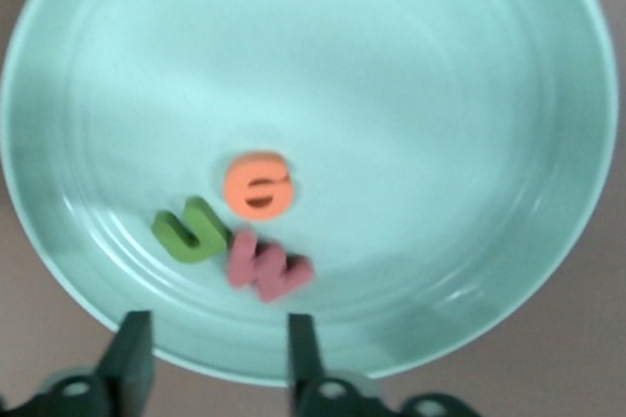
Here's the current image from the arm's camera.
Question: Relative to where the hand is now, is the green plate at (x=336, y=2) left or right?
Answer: Right.

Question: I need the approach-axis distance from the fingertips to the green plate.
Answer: 28 millimetres.

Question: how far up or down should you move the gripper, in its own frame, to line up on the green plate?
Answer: 102 millimetres up.

